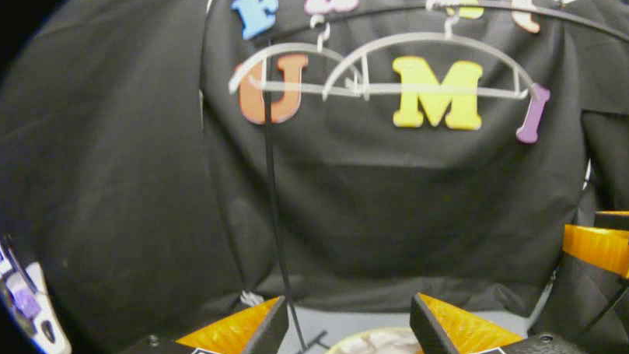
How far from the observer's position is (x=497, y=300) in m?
0.79

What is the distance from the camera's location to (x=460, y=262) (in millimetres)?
872

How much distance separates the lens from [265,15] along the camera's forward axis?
0.82 m

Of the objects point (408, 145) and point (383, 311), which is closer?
point (408, 145)

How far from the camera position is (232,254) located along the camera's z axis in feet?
3.67

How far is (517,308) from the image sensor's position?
2.415 ft

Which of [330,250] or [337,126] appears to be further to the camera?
[330,250]

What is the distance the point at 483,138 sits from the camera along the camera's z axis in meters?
0.69

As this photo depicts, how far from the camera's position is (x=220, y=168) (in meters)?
1.02

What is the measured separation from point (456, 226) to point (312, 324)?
0.93m

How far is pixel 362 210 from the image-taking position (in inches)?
36.11

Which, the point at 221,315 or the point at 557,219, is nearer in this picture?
the point at 557,219

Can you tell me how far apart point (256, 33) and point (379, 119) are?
0.65 meters

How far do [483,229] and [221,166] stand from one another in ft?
3.63

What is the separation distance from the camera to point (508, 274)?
0.78 m

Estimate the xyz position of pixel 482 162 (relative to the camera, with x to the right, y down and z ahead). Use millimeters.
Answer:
(571, -69, 727)

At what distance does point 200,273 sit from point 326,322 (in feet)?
2.31

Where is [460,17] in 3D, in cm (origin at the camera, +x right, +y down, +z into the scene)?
(48.7, -69.1, 62.1)

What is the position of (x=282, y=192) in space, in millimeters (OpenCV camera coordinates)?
(-124, 66, 962)

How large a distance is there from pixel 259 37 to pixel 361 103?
542 millimetres

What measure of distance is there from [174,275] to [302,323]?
731mm
